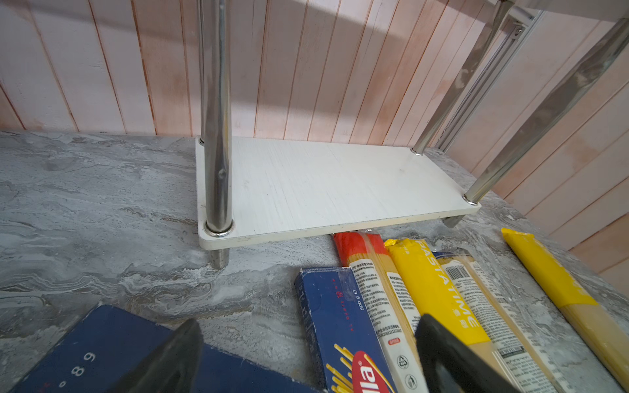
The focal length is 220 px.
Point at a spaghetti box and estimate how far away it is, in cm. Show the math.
Pixel: (346, 351)
Edges: (308, 344), (371, 322)
Span in the image = √((371 − 308)² + (344 − 322)²) = 67 px
True span ≈ 6.9 cm
Distance from the camera = focal length × true span ÷ span in the image = 220 × 6.9 ÷ 67 = 22.7 cm
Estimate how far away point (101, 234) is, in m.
0.264
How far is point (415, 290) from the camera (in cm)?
30.7
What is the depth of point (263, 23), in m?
0.410
